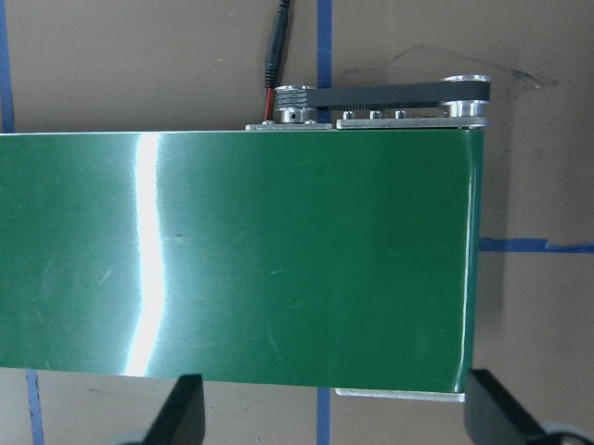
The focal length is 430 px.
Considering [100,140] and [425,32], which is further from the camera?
[425,32]

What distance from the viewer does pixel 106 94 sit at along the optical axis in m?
0.31

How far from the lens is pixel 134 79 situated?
0.31 m

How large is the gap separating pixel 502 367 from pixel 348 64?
0.24m

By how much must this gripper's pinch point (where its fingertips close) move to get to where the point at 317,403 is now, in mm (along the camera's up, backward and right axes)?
(-82, -171, 1)

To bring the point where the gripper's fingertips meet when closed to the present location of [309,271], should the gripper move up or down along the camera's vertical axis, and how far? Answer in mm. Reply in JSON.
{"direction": "up", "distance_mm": 30}

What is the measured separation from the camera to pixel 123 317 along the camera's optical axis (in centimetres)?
26.6

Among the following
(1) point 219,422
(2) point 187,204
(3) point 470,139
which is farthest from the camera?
(1) point 219,422

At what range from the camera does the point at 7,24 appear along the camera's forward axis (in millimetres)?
314

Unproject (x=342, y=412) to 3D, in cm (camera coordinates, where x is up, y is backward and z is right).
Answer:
(-14.8, -33.0, 3.1)

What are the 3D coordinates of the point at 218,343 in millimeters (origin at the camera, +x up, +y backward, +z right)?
(-75, -260, -51)

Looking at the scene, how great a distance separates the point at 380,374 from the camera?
250mm

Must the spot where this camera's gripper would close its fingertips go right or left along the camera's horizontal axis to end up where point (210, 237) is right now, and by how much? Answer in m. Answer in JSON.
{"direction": "left", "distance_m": 0.066}

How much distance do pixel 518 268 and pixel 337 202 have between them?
5.89 inches

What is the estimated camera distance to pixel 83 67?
12.31 inches

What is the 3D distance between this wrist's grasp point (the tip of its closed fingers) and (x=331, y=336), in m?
0.09

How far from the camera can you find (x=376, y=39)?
0.29 metres

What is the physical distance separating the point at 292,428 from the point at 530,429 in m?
0.26

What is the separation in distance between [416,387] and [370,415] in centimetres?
9.7

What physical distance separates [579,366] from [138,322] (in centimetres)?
30.5

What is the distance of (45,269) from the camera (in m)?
0.27

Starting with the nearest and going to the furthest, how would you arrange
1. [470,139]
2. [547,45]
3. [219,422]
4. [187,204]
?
[470,139] → [187,204] → [547,45] → [219,422]

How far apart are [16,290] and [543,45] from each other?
0.37m

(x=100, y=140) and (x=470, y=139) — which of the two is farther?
(x=100, y=140)

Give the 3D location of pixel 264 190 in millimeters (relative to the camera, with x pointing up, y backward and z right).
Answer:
(17, -248, -22)

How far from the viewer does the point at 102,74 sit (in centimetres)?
31.2

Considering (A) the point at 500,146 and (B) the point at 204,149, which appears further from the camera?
(A) the point at 500,146
